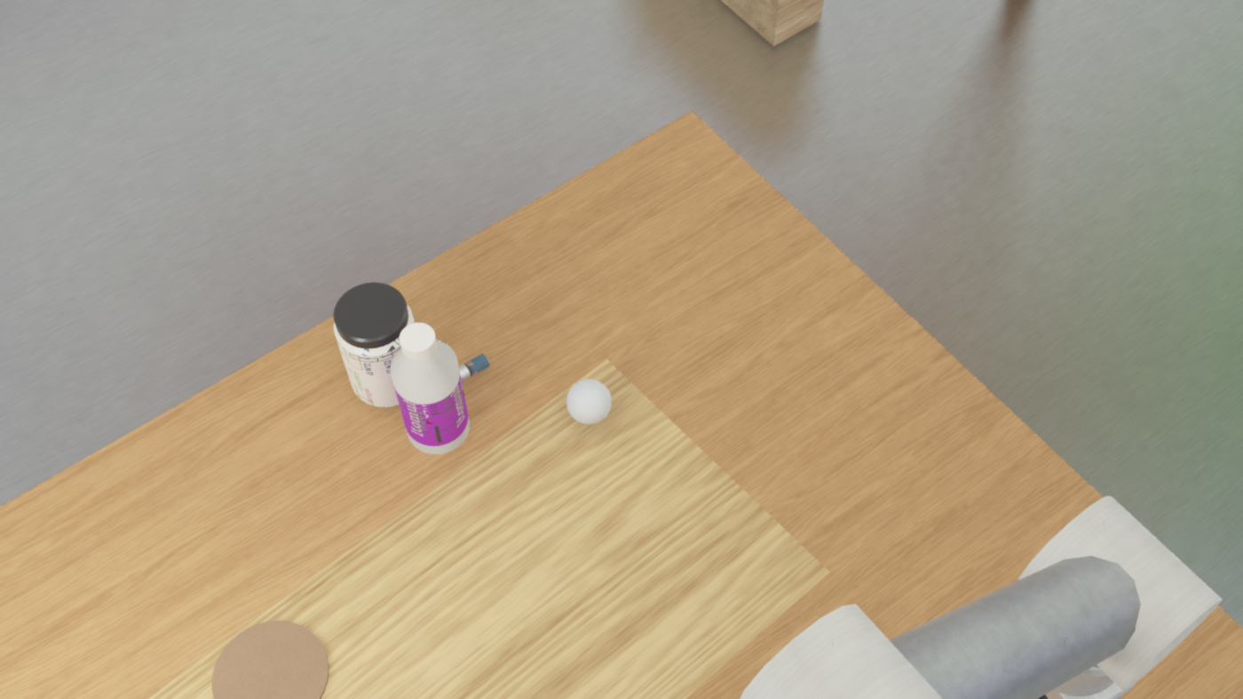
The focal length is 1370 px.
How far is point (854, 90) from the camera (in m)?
2.656
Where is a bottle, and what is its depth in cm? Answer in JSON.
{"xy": [430, 391], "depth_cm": 118.5}
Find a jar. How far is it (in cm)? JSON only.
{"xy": [371, 338], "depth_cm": 120.8}
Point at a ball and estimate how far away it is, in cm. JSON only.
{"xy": [589, 401], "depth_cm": 125.8}
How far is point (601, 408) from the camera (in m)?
1.263
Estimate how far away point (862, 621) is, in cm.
60.2
